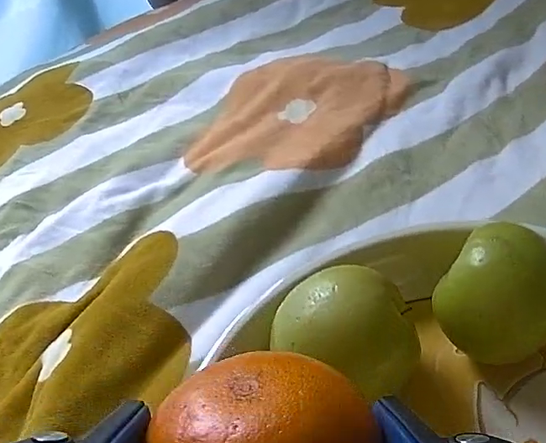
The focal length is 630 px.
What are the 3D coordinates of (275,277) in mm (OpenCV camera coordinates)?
(3, 50, 556)

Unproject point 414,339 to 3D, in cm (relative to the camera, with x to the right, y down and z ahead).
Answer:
(5.0, 4.1, 21.4)

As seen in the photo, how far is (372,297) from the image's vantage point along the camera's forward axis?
0.21 meters

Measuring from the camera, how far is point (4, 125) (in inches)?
35.52

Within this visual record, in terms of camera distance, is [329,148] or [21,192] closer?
[329,148]

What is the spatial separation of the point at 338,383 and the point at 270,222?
47.1 centimetres

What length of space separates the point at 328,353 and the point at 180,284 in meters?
0.36

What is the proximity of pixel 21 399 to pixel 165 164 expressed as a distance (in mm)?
341

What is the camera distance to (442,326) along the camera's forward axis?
224 mm

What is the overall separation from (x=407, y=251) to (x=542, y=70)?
1.757 feet

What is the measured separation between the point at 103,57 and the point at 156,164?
0.35m

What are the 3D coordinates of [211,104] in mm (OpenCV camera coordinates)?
(-82, -156, 822)

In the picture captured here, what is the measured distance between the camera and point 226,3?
1070mm

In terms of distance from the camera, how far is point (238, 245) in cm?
58.0

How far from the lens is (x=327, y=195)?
0.62 metres

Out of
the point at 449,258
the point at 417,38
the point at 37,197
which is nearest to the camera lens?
the point at 449,258

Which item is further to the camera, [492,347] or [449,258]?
[449,258]

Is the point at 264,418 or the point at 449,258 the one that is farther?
the point at 449,258

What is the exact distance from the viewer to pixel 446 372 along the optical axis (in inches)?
9.20

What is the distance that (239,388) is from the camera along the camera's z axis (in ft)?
0.41

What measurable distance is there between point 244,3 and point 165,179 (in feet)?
1.58

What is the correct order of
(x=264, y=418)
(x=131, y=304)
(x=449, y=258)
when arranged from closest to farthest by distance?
(x=264, y=418)
(x=449, y=258)
(x=131, y=304)

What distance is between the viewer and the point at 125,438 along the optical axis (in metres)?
0.12
